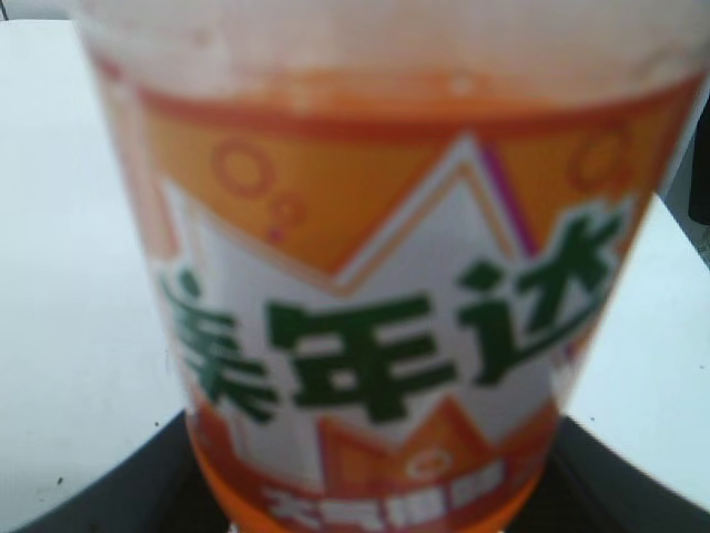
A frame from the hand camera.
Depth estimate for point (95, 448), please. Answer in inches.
7.0 in
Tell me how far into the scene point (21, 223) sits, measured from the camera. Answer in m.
0.265 m
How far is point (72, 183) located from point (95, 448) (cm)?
16.5 cm
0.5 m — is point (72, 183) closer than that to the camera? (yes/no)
Yes
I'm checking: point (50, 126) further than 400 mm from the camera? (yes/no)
No
